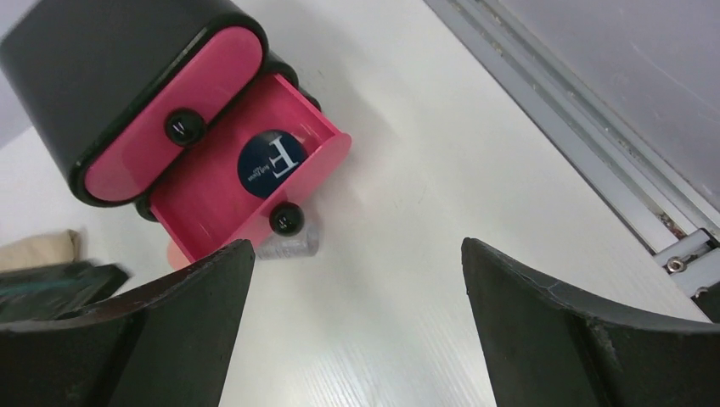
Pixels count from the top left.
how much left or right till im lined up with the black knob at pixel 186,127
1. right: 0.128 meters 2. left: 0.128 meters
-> 2
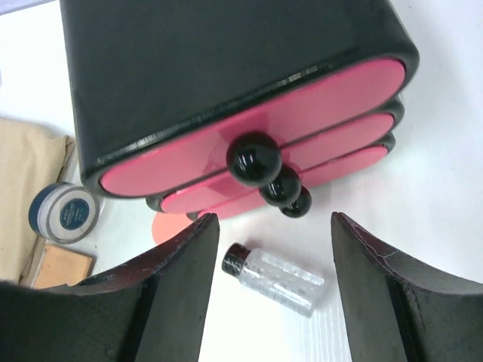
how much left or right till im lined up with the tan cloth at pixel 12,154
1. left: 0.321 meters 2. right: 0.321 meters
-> 1
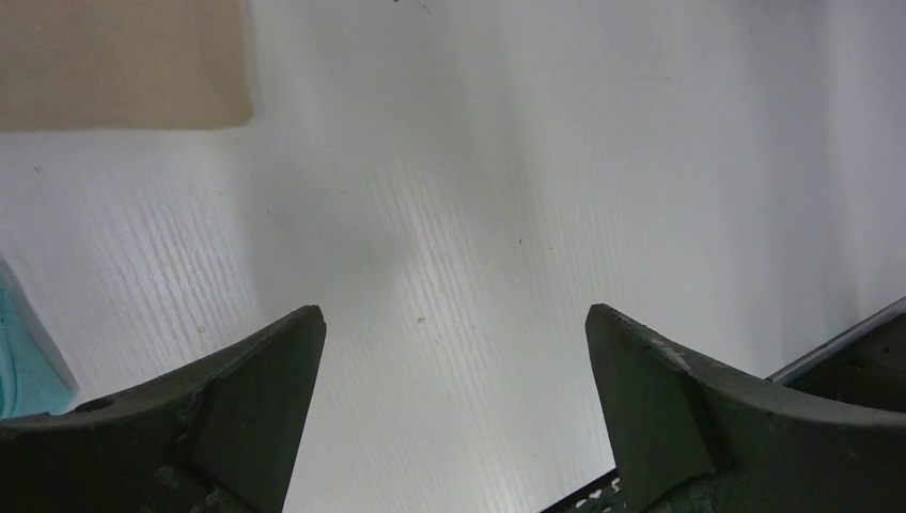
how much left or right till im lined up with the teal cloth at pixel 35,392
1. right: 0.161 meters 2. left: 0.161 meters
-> 2
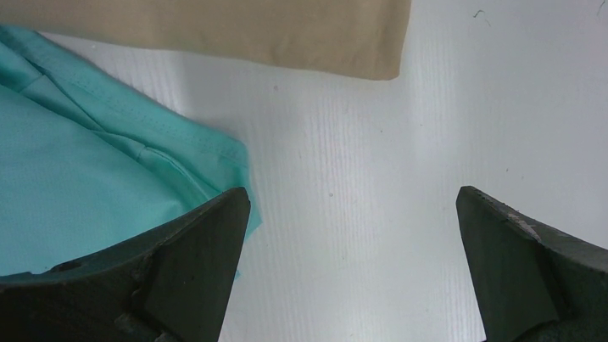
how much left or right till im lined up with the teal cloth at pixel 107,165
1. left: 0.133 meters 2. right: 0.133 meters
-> 1
